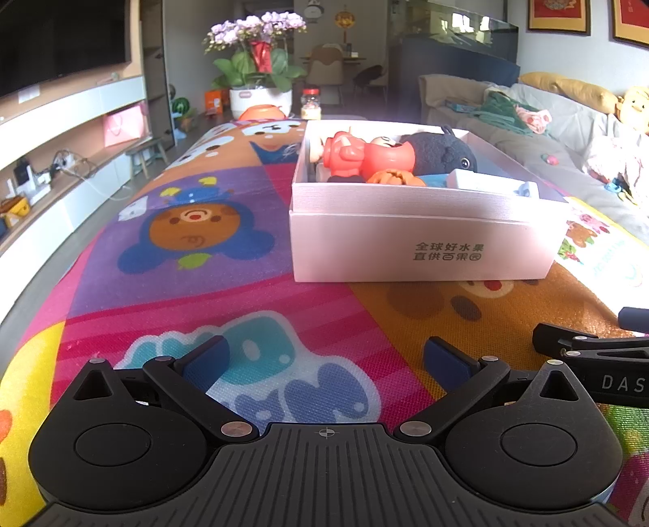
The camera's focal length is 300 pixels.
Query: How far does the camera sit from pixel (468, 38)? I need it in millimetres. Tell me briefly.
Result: From the viewpoint of this photo, pixel (468, 38) is 1671 millimetres away.
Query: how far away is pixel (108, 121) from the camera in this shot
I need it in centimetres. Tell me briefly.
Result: Pixel (108, 121) lies at roughly 160.1 centimetres from the camera.
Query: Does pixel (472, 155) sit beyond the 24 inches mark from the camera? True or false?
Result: False.
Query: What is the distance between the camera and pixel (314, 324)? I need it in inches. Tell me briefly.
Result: The distance between the lens and pixel (314, 324) is 6.7 inches.
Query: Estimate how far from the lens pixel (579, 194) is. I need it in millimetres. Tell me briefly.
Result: The estimated depth of pixel (579, 194) from the camera is 632 millimetres.
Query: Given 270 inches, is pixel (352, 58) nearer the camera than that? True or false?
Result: True.
